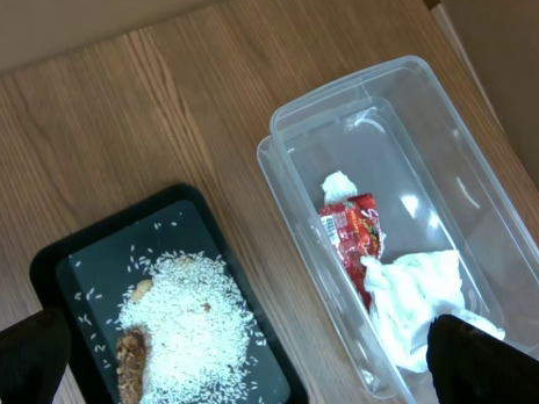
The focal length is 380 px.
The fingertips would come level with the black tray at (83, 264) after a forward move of 26cm.
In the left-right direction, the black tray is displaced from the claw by 18cm to the left.
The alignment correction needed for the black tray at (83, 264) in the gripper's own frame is 18cm to the left and 17cm down.
